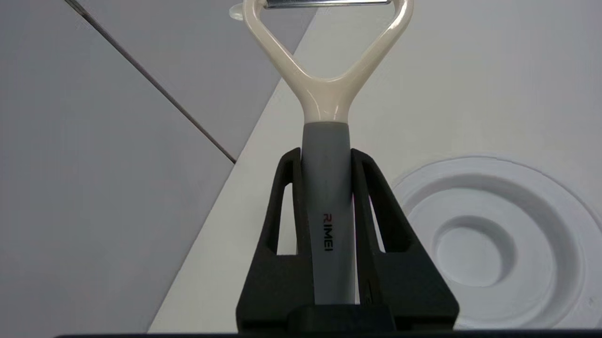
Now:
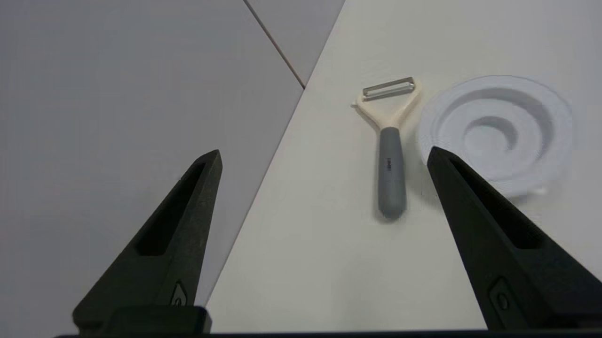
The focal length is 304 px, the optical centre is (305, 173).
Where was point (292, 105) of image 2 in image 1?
[217, 184]
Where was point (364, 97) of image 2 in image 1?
hidden
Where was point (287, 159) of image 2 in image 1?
[203, 260]
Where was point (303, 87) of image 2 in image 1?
[233, 161]
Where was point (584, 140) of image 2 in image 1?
out of view
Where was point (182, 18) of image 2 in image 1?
out of view
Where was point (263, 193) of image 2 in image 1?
[167, 311]
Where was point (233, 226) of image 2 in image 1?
out of view
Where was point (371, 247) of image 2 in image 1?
out of view
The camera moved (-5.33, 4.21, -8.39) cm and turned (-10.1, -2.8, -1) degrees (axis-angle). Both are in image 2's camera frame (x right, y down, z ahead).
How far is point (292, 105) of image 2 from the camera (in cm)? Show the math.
Match in image 1: (217, 184)
Lens distortion: small
Without the rotation = (217, 184) rotated by (10.1, 2.8, 1) degrees = (232, 129)
Parallax in x = 232 − 292 = -60 px
Pixels from centre = 232 − 305 = -73 px
Depth = (focal length × move right − pixels from centre × move ahead) / parallax = (304 × (-5.33) − (-73) × (-8.39)) / (-60) = (-1620.32 − 612.47) / (-60) = -2232.79 / (-60) = 37.2 cm
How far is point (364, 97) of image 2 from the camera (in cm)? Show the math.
Match in image 1: hidden, so can't triangulate
Depth ≈ 34.0 cm
